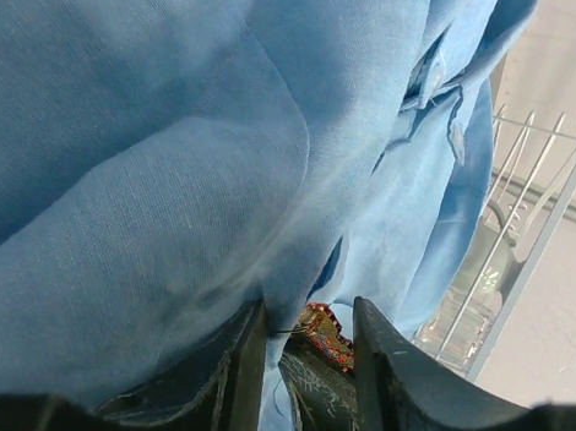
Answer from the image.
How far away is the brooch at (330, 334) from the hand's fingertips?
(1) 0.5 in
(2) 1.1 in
1
